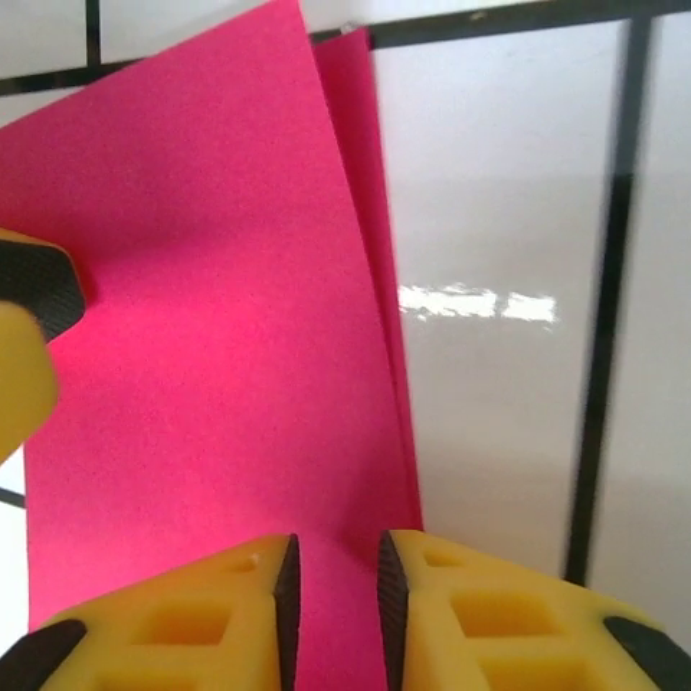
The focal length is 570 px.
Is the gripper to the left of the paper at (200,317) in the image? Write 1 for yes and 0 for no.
0
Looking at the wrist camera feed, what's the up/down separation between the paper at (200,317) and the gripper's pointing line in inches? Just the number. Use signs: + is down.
-1.1
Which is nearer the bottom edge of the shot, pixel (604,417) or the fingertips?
the fingertips
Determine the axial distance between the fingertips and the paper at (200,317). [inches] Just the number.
1.3
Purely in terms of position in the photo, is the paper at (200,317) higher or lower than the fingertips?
higher
